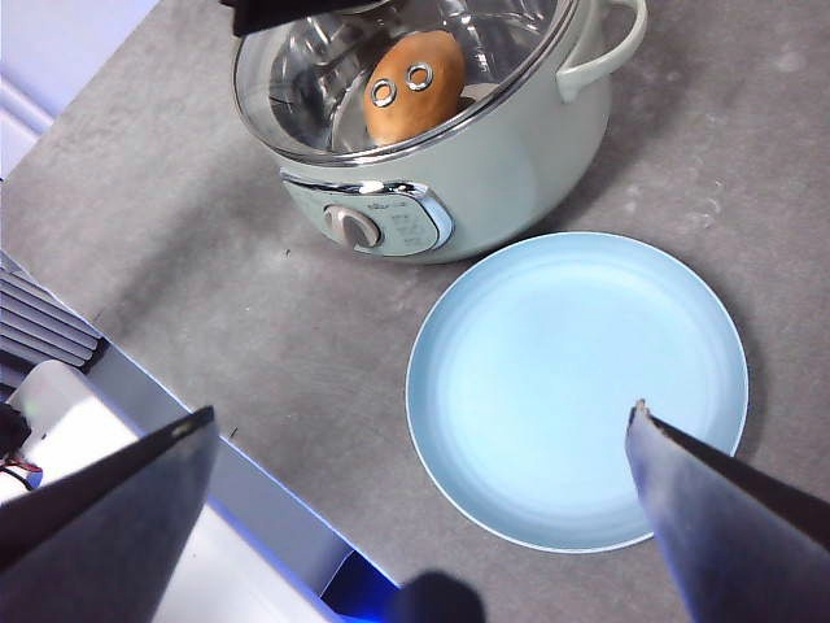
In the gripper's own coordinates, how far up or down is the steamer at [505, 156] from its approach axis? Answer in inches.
1.3 inches up.
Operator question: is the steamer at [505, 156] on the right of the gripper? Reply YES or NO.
YES.
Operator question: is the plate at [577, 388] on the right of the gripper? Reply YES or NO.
YES.
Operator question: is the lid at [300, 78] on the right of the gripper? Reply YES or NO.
NO.
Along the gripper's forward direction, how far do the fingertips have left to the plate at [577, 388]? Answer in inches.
8.1 inches.
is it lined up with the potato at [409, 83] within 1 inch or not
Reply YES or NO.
NO.
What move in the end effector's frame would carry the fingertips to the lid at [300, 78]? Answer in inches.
3.7 inches left; 2.9 inches up; 14.3 inches forward.
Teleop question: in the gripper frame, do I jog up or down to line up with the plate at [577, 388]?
Down.
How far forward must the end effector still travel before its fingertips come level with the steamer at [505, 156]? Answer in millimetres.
238 millimetres.
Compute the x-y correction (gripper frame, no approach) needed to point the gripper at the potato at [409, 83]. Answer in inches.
0.4 inches left; 2.8 inches up.
